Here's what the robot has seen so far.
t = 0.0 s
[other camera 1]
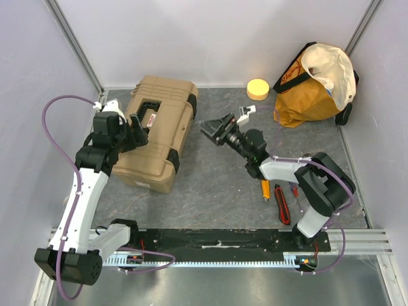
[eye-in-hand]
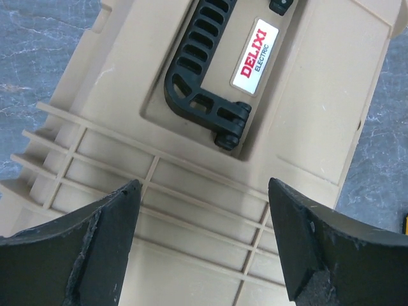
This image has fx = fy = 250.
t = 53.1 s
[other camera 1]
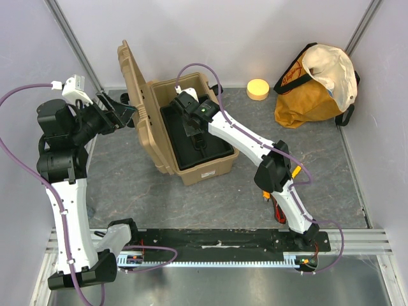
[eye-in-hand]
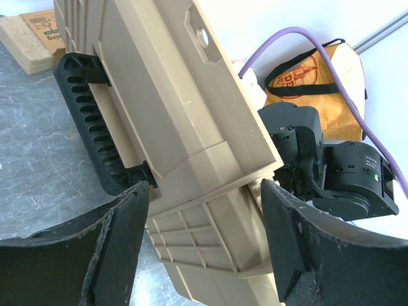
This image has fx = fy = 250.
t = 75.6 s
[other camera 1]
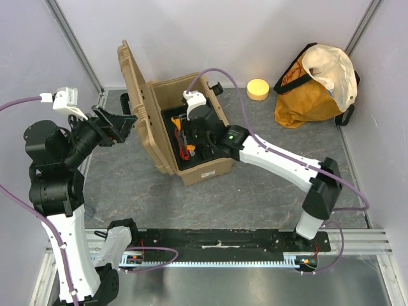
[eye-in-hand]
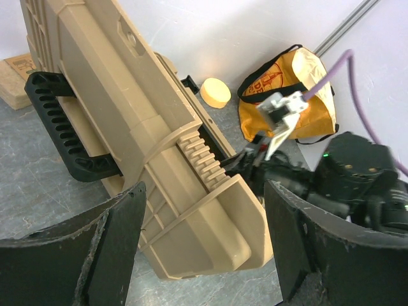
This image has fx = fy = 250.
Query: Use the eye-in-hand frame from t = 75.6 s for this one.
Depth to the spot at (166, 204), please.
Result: 8 inches
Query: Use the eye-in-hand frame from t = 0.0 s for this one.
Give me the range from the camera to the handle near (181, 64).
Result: 7 inches
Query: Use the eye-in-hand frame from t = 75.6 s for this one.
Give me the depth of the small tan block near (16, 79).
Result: 21 inches
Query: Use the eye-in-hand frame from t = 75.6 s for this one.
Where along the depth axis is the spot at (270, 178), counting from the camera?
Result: 12 inches
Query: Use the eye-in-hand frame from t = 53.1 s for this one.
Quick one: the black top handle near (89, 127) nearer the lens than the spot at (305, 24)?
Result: yep
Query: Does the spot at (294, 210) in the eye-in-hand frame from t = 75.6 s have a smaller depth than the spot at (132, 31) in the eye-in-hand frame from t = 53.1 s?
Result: yep
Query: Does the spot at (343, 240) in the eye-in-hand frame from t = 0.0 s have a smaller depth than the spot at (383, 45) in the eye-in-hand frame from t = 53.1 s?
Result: yep
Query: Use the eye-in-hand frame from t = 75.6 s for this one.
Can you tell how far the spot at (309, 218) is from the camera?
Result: 3 inches
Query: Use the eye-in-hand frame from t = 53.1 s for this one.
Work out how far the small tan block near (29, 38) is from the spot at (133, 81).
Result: 17 inches
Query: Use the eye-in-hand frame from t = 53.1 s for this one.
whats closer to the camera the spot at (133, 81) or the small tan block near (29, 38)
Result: the spot at (133, 81)
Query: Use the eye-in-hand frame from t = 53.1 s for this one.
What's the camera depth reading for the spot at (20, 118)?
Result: 18 inches
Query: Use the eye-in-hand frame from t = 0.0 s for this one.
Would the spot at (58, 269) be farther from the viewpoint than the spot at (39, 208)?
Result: nope
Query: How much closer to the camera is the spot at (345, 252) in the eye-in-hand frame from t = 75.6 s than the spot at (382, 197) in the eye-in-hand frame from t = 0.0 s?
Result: 16 inches
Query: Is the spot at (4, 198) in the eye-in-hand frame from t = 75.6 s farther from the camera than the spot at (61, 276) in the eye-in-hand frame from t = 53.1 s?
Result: yep
